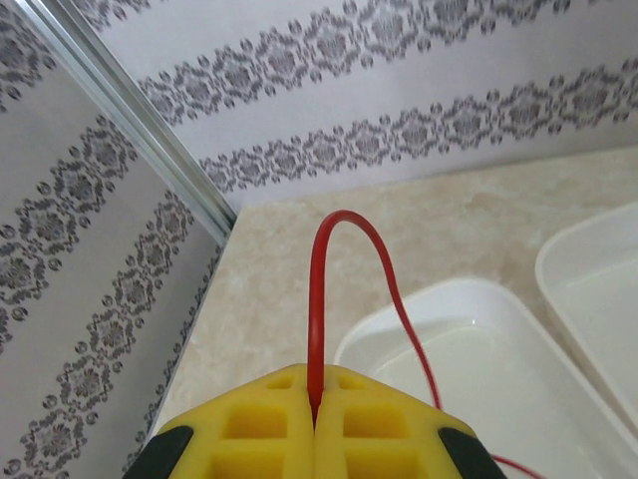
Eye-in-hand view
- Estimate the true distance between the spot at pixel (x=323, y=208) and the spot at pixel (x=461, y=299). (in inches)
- 10.4 inches.
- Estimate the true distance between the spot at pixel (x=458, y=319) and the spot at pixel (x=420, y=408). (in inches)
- 12.7 inches.
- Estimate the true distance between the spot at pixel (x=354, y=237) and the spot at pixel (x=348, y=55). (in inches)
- 8.4 inches.
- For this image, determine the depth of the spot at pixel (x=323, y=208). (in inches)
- 22.3 inches.
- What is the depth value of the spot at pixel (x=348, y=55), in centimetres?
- 41.6 centimetres.
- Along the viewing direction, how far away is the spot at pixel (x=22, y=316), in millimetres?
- 382 millimetres.
